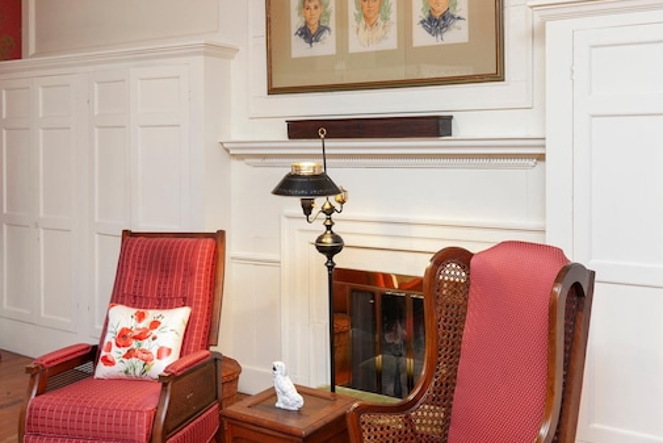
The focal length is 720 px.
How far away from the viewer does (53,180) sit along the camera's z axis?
4.66 meters

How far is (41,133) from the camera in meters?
4.69

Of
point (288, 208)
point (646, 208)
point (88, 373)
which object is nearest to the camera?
point (646, 208)

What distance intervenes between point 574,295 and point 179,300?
6.29ft

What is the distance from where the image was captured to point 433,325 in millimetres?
2401

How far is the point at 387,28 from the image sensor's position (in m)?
3.53

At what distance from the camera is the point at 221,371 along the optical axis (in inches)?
127

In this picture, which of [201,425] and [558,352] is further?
[201,425]

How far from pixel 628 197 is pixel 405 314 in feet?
4.14

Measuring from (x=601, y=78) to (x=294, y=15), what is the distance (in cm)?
173

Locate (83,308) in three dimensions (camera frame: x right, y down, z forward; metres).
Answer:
(-1.56, 0.54, 4.53)

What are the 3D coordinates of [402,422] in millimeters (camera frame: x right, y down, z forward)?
(228, 645, 2320)

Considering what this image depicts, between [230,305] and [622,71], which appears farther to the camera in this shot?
[230,305]

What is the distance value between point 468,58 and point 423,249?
905 mm

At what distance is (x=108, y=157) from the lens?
14.2ft

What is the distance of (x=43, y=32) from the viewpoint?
198 inches

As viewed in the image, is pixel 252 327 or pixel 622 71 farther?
pixel 252 327

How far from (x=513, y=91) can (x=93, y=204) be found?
2627 mm

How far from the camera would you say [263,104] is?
13.1ft

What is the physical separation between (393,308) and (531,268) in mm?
1479

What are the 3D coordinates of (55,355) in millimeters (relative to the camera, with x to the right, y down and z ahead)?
(-1161, 564, 3040)

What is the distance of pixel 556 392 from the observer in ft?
6.33

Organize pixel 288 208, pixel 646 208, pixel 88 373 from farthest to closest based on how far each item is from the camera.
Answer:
pixel 288 208 > pixel 88 373 > pixel 646 208
